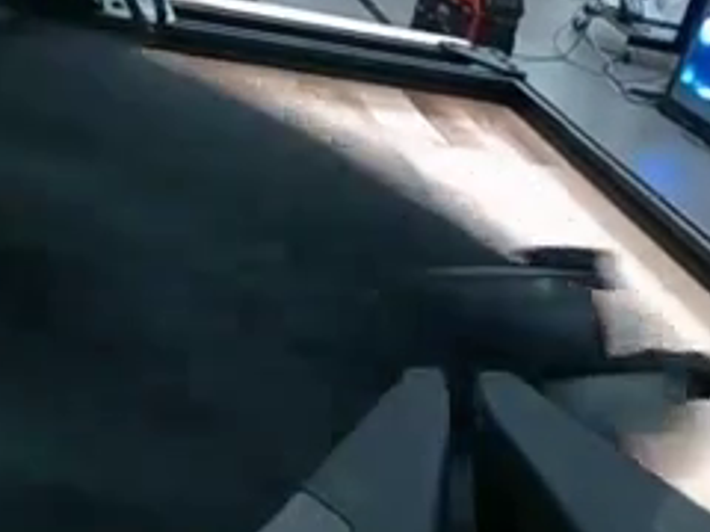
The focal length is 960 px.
Query: Please identify which of the spot at [468, 1] and the spot at [652, 299] is nearest the camera.
1) the spot at [652, 299] 2) the spot at [468, 1]
Result: 1
Query: which is nearer, the spot at [406, 388] or the spot at [362, 489]
1) the spot at [362, 489] 2) the spot at [406, 388]
Result: 1
Query: Work out how far the spot at [566, 45] is from the camera's viewpoint.
1) 783.1 centimeters 2) 467.7 centimeters
Result: 2
Query: Not the pixel distance, the real one: how far is the spot at [566, 45] from the spot at [406, 388]?
1) 482.0 centimeters 2) 334.8 centimeters
Result: 1
Query: Where along the depth axis is the spot at [300, 19], counting from the camera?
1) 38.0 centimeters 2) 80.6 centimeters
Result: 2
Query: What's the 3D distance the spot at [362, 489] to the spot at [300, 19]?
1) 116.4 centimeters 2) 33.2 centimeters 3) 76.6 centimeters 4) 50.4 centimeters
Result: 3
